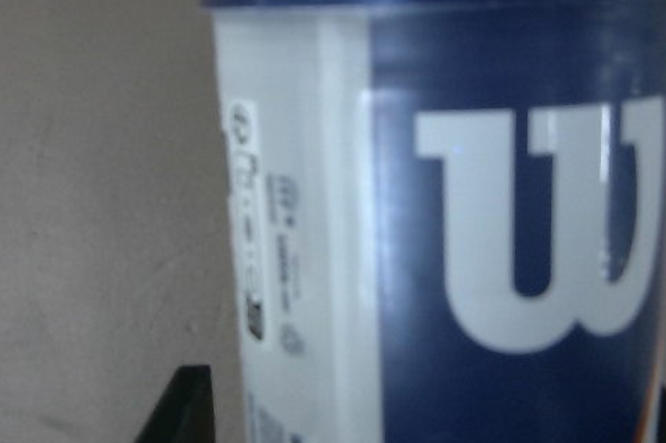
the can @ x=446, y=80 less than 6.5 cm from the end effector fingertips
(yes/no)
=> no
